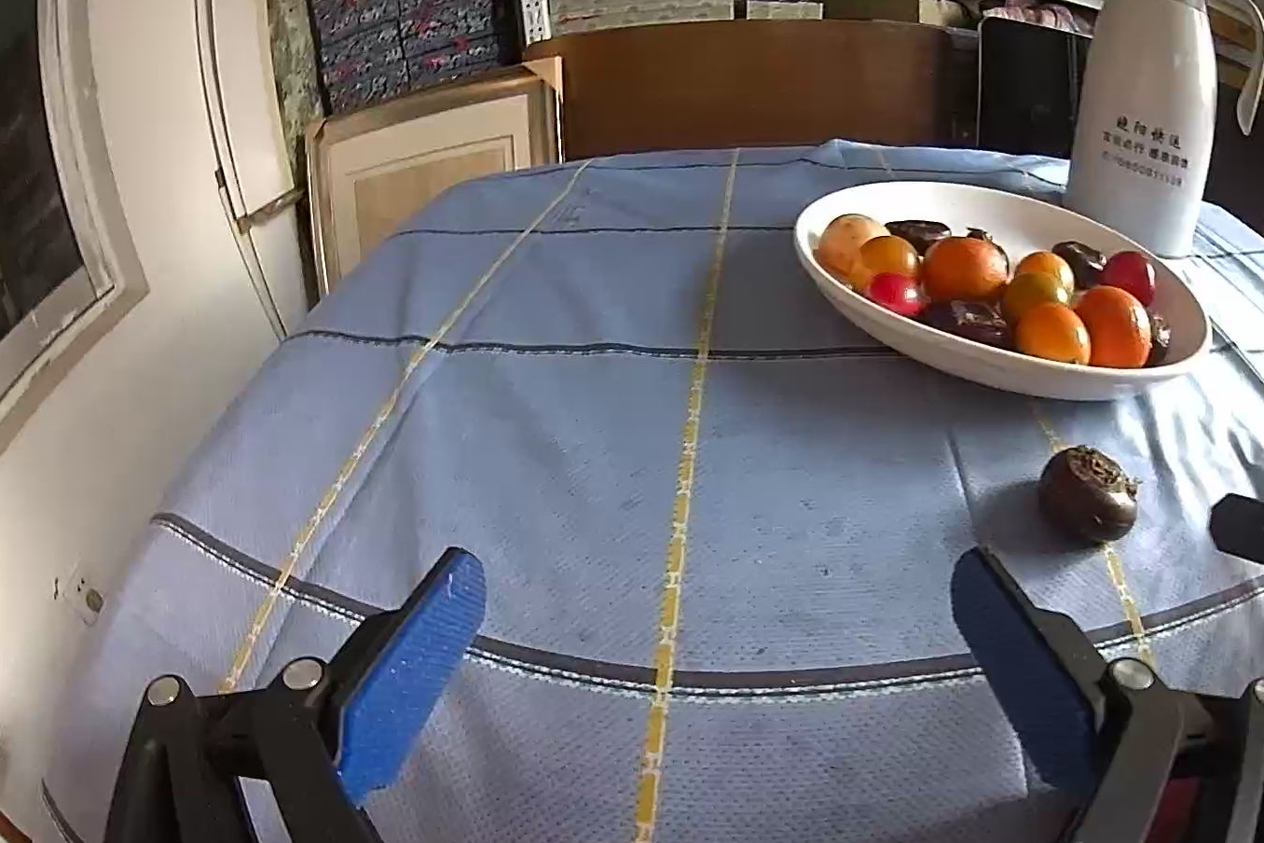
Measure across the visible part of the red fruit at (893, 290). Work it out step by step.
Actual size ≈ 2.8 cm
Edges: (871, 279), (925, 306)
Apparent size = sqrt((925 - 871)^2 + (306 - 279)^2) = 60 px
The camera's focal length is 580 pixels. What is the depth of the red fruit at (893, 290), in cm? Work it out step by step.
Distance = focal length * actual size / apparent size = 580 * 2.8 / 60 = 27.1 cm
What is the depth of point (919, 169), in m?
0.538
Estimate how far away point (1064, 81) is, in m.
0.919
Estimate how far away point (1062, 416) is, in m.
0.231
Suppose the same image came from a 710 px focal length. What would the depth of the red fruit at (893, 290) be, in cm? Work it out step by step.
Distance = focal length * actual size / apparent size = 710 * 2.8 / 60 = 33.1 cm
